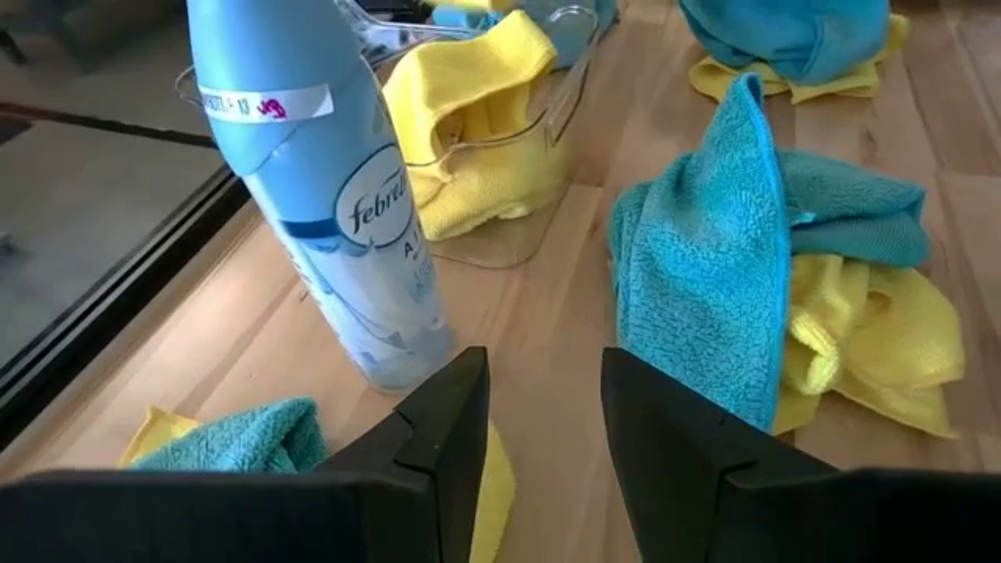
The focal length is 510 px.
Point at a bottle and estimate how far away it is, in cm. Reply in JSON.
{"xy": [293, 103], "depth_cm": 14.8}
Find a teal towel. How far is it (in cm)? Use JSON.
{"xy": [266, 440], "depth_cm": 21.5}
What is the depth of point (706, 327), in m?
0.244
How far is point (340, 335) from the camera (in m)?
0.244
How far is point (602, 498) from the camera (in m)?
0.237
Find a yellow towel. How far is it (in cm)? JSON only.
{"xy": [710, 75], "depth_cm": 45.2}
